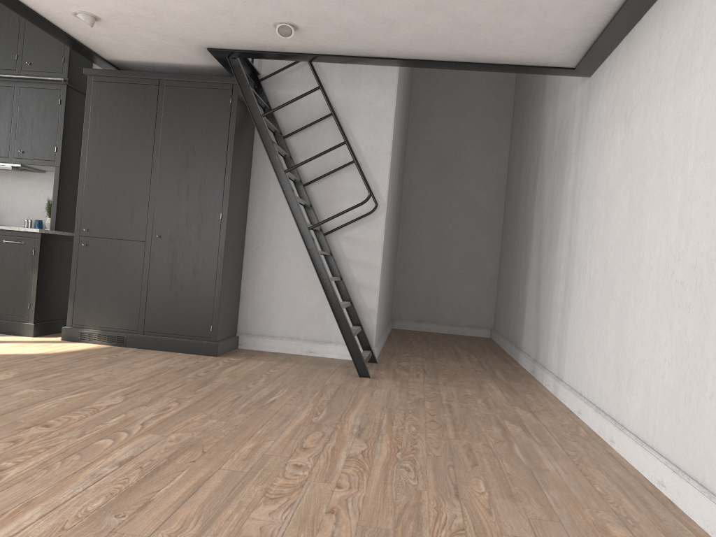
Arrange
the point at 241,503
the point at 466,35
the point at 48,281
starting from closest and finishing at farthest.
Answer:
1. the point at 241,503
2. the point at 466,35
3. the point at 48,281

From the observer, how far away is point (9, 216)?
610 cm

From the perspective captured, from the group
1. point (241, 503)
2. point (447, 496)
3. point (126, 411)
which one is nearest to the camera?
point (241, 503)

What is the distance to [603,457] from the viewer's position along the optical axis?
125 inches

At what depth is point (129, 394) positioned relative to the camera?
364cm

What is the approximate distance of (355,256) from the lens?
5764mm

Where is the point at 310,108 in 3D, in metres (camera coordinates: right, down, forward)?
(-0.44, -1.55, 5.80)

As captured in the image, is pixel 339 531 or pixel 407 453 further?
pixel 407 453

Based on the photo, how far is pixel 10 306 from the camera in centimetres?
545

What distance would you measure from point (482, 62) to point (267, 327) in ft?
9.84

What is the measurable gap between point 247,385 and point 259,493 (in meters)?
1.94

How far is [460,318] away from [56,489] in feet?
24.6

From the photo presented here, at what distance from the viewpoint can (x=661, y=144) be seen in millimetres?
3124

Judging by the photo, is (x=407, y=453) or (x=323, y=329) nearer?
(x=407, y=453)

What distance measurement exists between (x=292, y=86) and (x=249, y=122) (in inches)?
21.7

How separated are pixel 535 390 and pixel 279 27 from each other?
3355 mm

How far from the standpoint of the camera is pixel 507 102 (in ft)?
30.0

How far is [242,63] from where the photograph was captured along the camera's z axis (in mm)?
5430

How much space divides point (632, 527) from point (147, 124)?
4.71 meters

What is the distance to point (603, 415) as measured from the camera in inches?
142

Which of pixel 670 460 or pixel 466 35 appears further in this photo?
pixel 466 35

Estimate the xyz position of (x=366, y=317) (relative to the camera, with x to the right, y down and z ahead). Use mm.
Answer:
(81, 401, 5755)

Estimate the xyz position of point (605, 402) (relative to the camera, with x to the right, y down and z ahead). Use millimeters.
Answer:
(1457, 758, 3656)
